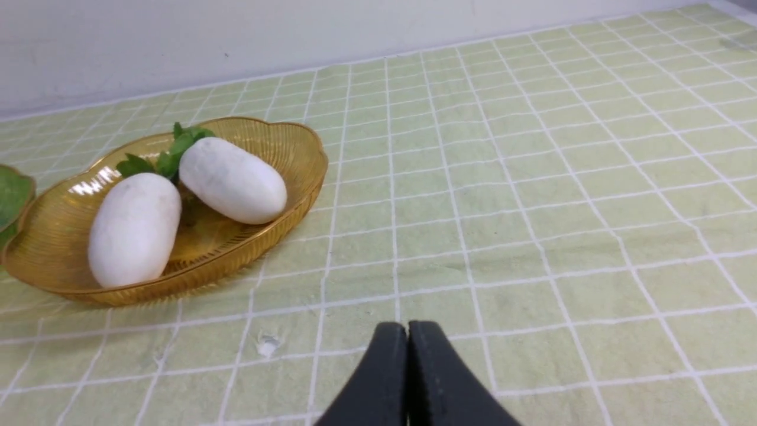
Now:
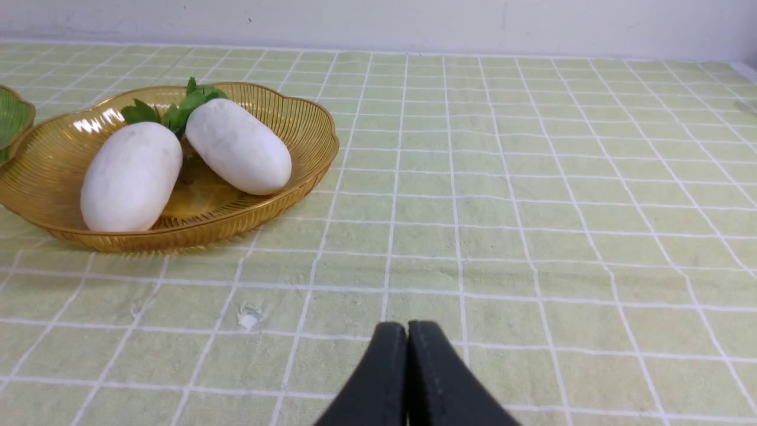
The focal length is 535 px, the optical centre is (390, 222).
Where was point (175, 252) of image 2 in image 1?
[187, 294]
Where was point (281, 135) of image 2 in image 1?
[273, 161]
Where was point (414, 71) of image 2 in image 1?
[395, 73]
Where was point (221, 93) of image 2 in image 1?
[208, 132]
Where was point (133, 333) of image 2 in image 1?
[159, 379]
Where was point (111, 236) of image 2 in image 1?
[122, 290]
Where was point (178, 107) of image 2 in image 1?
[169, 153]
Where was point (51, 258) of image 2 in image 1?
[71, 321]
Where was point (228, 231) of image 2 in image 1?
[233, 265]
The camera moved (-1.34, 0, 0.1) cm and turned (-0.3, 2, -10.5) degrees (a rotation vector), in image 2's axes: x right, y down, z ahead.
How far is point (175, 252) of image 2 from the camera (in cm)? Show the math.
In image 1: (187, 294)
Lens distortion: small
Corrected for the turn = (187, 294) rotated by (0.3, -2, 10.5) degrees = (156, 252)
Parallax in x = 156 − 175 = -19 px
Pixels from centre = 156 − 390 = -234 px
Depth = (focal length × move right − pixels from centre × move ahead) ÷ parallax = (535 × (-1.34) − (-234) × 0.1) ÷ (-19) = (-716.9 − (-23.4)) ÷ (-19) = -693.5 ÷ (-19) = 36.5 cm
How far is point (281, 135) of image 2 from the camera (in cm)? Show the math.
In image 1: (273, 161)
Lens distortion: small
Corrected for the turn = (273, 161) rotated by (0.3, -2, 10.5) degrees = (267, 135)
Parallax in x = 267 − 281 = -14 px
Pixels from centre = 267 − 390 = -123 px
Depth = (focal length × move right − pixels from centre × move ahead) ÷ parallax = (535 × (-1.34) − (-123) × 0.1) ÷ (-14) = (-716.9 − (-12.3)) ÷ (-14) = -704.6 ÷ (-14) = 50.3 cm
